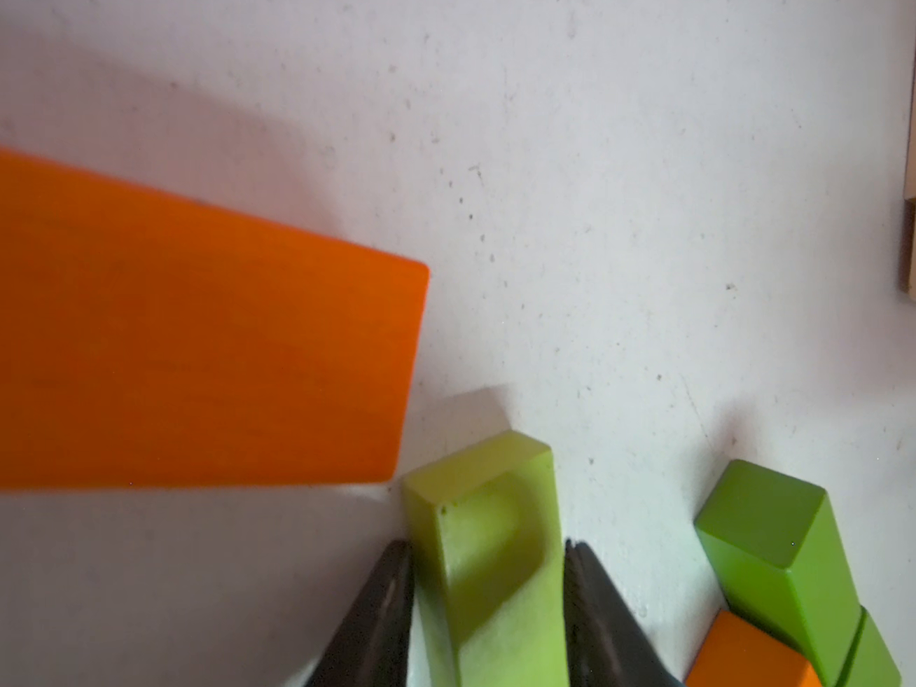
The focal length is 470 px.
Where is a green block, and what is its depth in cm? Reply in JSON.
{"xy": [769, 533], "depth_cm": 14.4}
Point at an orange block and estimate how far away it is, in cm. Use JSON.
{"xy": [64, 330], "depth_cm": 4.5}
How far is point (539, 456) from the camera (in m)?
0.10
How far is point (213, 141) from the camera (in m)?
0.07
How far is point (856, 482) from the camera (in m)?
0.23
